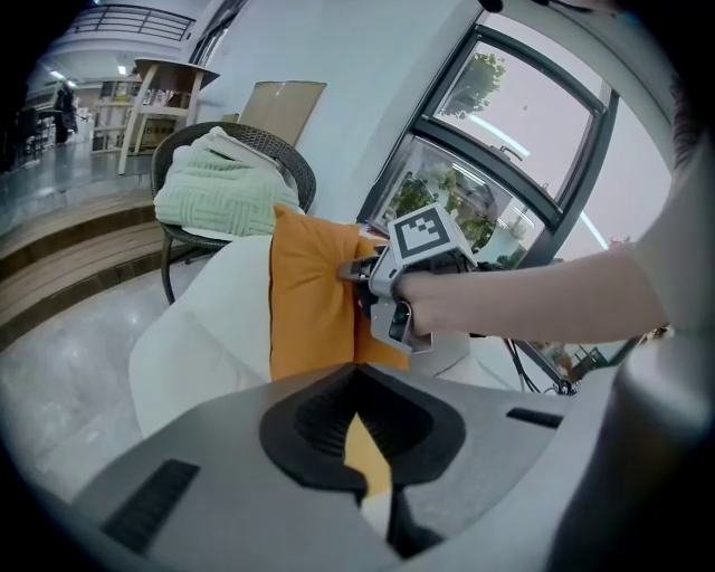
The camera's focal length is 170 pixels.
Q: checking depth order, the wicker chair at 279,152 or point 460,287 nearer the camera?
A: Point 460,287
Q: checking depth order, point 448,198 or point 308,196 nearer the camera?
A: Point 308,196
Q: checking depth order, point 258,248 or point 394,167 nearer the camera?
A: Point 258,248
Q: checking depth order, point 249,155 or point 356,134 nearer the camera?
A: Point 249,155
Q: How far is the wicker chair at 279,152 away from point 249,155, in cm? Spell it out.
A: Twenty-four centimetres
Q: In three-dimensional space, how far apart are point 308,196 and point 448,198, in cm? Spell it out.
A: Seventy-three centimetres
